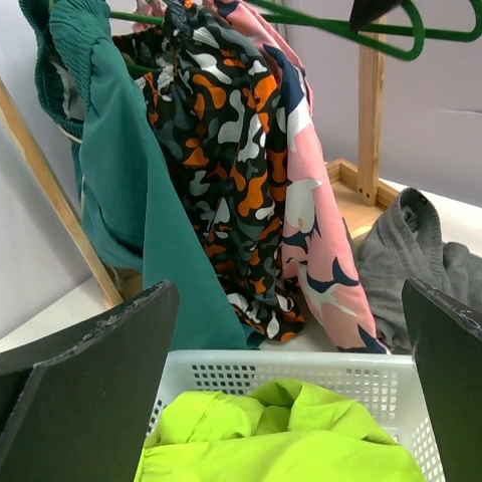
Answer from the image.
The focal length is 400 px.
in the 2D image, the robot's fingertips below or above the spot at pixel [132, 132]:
below
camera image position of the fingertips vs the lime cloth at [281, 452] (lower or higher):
higher
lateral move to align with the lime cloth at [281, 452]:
left: 0.5cm
